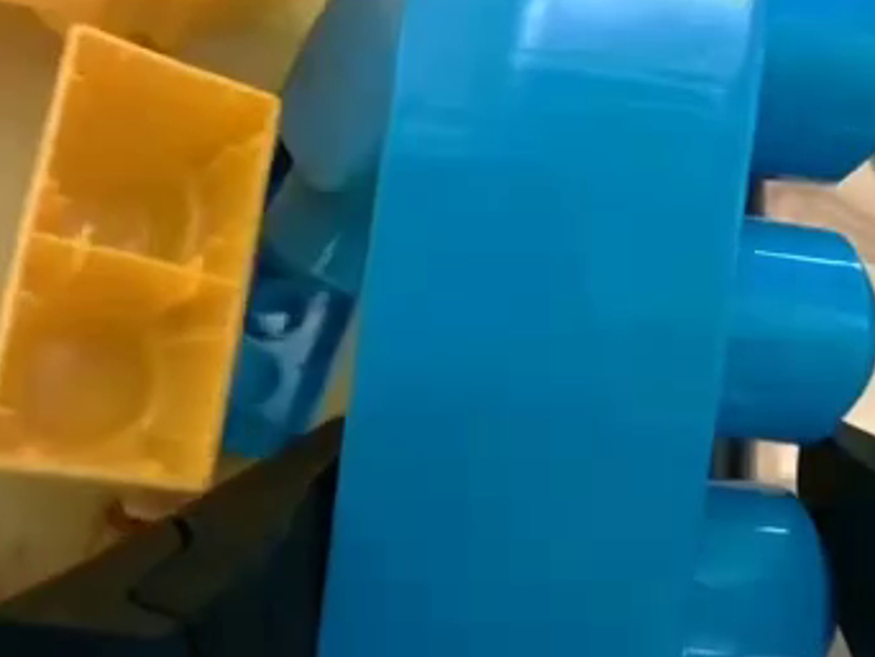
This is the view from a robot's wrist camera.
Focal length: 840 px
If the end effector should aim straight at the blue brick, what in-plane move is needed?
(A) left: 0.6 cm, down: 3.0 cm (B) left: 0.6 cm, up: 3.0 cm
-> B
